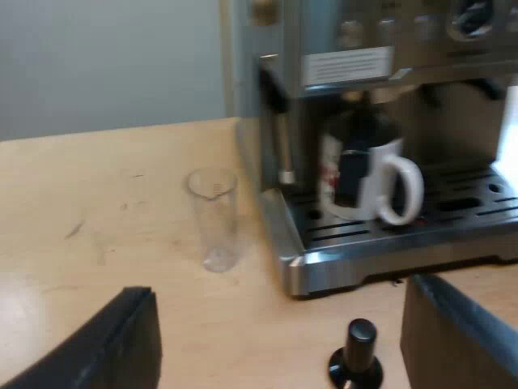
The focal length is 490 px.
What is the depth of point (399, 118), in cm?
55.6
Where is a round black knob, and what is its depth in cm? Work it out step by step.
Pixel: (358, 352)
Endpoints: (345, 344), (374, 348)
Apparent span = √((374 − 345)² + (348 − 344)²) = 29 px
True span ≈ 2.3 cm
Depth = focal length × true span ÷ apparent span = 490 × 2.3 ÷ 29 = 38.9 cm
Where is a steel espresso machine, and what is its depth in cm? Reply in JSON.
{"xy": [434, 62], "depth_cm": 40.0}
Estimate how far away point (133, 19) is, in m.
0.98
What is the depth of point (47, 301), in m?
0.51
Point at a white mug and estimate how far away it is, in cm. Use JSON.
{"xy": [385, 162], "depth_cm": 48.3}
